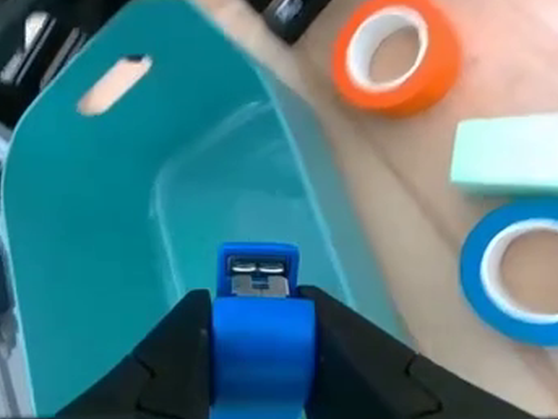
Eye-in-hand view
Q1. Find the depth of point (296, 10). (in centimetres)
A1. 33.3

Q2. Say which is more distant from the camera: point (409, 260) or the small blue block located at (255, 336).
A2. point (409, 260)

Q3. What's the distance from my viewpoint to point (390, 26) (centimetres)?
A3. 30.4

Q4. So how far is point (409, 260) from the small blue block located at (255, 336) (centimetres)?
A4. 21.8

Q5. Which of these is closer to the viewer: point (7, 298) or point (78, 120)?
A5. point (78, 120)

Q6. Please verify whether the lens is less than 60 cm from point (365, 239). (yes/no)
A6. Yes

